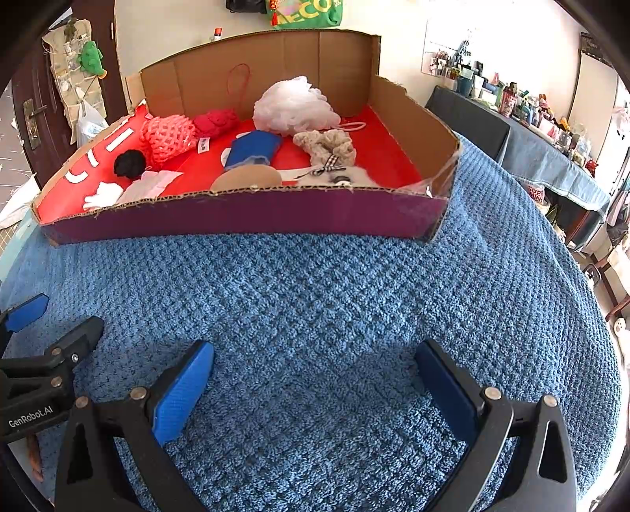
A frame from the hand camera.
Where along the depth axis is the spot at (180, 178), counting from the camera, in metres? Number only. 0.188
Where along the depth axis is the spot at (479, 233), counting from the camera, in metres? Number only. 0.159
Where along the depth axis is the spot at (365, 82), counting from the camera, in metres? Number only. 0.248
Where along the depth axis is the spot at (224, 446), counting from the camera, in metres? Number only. 0.075
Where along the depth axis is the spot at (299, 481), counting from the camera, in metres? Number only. 0.068
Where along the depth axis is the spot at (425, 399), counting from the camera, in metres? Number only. 0.087
